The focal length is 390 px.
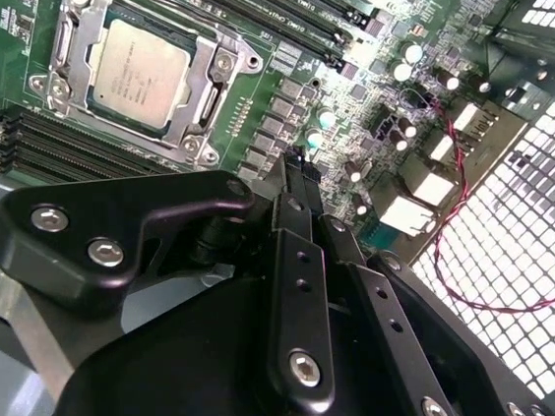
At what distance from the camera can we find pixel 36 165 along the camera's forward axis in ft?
0.696

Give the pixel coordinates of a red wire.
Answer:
(464, 191)

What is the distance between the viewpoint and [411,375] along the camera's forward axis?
0.239 ft

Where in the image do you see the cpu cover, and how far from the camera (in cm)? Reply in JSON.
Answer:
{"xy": [221, 69], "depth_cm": 18.3}

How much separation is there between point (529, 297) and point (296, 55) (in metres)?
0.140

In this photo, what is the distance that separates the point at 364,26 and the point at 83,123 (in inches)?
5.85

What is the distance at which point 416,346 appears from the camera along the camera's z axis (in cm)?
8.2

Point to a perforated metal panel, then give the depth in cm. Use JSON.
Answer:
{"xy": [531, 251], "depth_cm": 14.6}

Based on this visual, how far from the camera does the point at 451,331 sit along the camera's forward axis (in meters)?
0.097

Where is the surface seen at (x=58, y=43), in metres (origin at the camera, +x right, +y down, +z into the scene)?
(-0.102, -0.077, 0.176)

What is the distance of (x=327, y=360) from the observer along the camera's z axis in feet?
0.223

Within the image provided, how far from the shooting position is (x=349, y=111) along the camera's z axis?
201 mm

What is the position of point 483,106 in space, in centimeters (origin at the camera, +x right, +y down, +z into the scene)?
(10.3, -5.1, 19.6)

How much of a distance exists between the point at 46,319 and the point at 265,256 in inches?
1.94

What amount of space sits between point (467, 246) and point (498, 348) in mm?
47

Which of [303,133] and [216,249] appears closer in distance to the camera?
[216,249]

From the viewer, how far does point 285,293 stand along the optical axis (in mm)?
78

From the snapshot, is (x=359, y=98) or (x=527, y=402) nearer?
(x=527, y=402)

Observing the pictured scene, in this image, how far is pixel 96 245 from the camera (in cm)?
7.0

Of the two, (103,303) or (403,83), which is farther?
(403,83)
